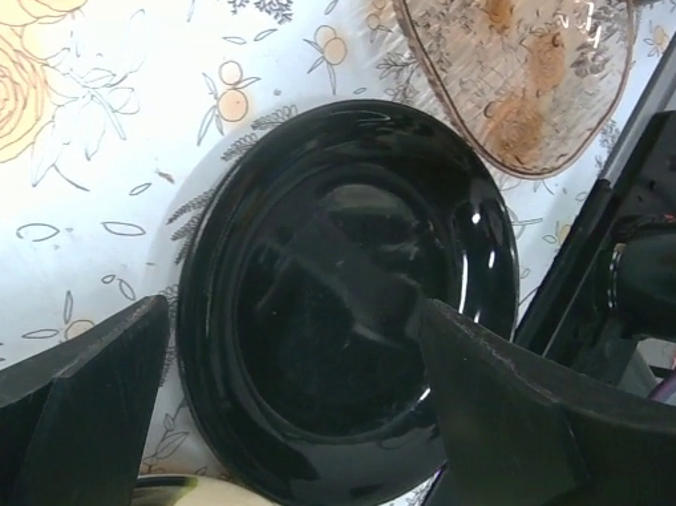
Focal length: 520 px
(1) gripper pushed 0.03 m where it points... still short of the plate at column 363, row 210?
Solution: yes
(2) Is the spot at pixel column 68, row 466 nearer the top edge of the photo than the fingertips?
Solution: no
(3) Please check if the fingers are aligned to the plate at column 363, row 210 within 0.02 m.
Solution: no
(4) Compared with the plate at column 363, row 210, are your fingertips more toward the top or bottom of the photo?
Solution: bottom
